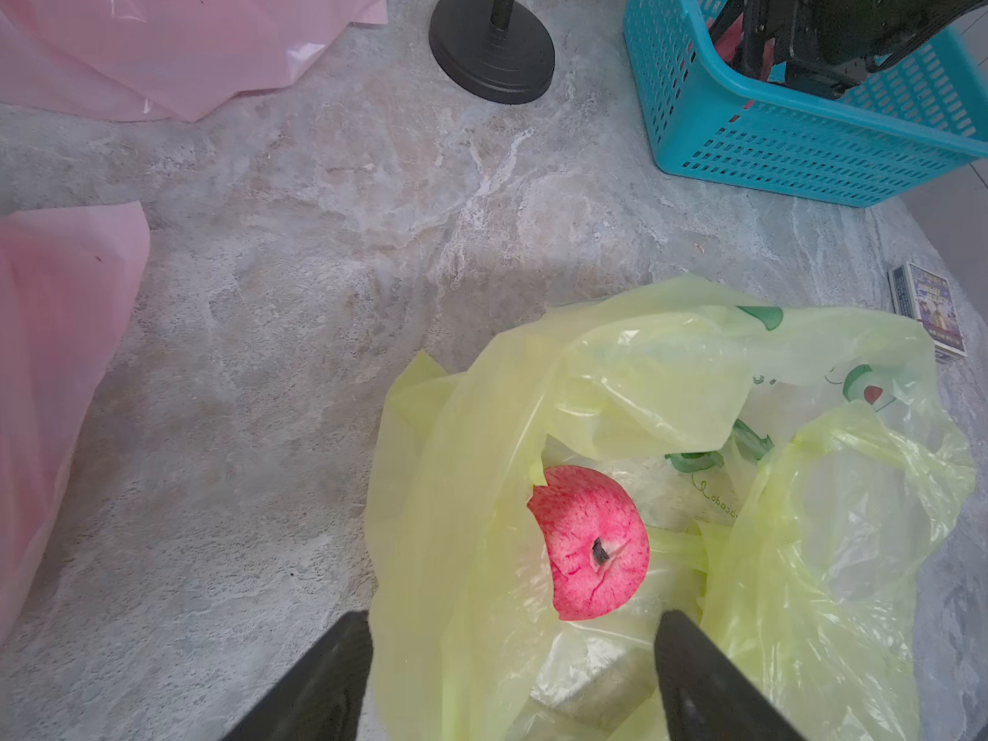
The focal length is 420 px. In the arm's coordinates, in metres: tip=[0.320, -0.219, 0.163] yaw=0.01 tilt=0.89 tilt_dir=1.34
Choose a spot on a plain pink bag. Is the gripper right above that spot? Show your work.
Plain pink bag: pixel (109, 58)
Going straight down, the gripper lands at: (442, 588)
Offset right in the image ~ -0.192 m
Offset up in the image ~ 0.238 m
Image right, in the arm's axes = (cos(yaw), sin(yaw)) = (cos(0.01), sin(0.01)) = (1.000, 0.010)
Image up, in the arm's axes = (-sin(yaw), cos(yaw)) = (-0.010, 1.000)
Move = offset right * image right + offset up * image up = -0.192 * (1.000, 0.010) + 0.238 * (-0.010, 1.000) = (-0.194, 0.236) m
Goal = tip + move = (0.320, -0.219) + (-0.194, 0.236) = (0.126, 0.017) m
Length of the move = sqrt((-0.194)**2 + 0.236**2) = 0.306 m
Lined up (within 0.02 m)? 0.306 >= 0.02, so no
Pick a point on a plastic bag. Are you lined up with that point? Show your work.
Plastic bag: pixel (816, 635)
Going straight down, the gripper lands at: (442, 588)
Offset right in the image ~ 0.177 m
Offset up in the image ~ -0.020 m
Image right, in the arm's axes = (cos(yaw), sin(yaw)) = (cos(0.01), sin(0.01)) = (1.000, 0.010)
Image up, in the arm's axes = (-sin(yaw), cos(yaw)) = (-0.010, 1.000)
Move = offset right * image right + offset up * image up = 0.177 * (1.000, 0.010) + (-0.020) * (-0.010, 1.000) = (0.177, -0.018) m
Goal = tip + move = (0.320, -0.219) + (0.177, -0.018) = (0.497, -0.237) m
Length of the move = sqrt(0.177**2 + (-0.018)**2) = 0.178 m
Lined up (within 0.02 m)? 0.178 >= 0.02, so no
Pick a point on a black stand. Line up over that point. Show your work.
Black stand: pixel (490, 43)
Going straight down, the gripper lands at: (442, 588)
Offset right in the image ~ 0.011 m
Offset up in the image ~ 0.392 m
Image right, in the arm's axes = (cos(yaw), sin(yaw)) = (cos(0.01), sin(0.01)) = (1.000, 0.010)
Image up, in the arm's axes = (-sin(yaw), cos(yaw)) = (-0.010, 1.000)
Move = offset right * image right + offset up * image up = 0.011 * (1.000, 0.010) + 0.392 * (-0.010, 1.000) = (0.007, 0.392) m
Goal = tip + move = (0.320, -0.219) + (0.007, 0.392) = (0.327, 0.173) m
Length of the move = sqrt(0.007**2 + 0.392**2) = 0.392 m
Lined up before moving (within 0.02 m)? 0.392 >= 0.02, so no
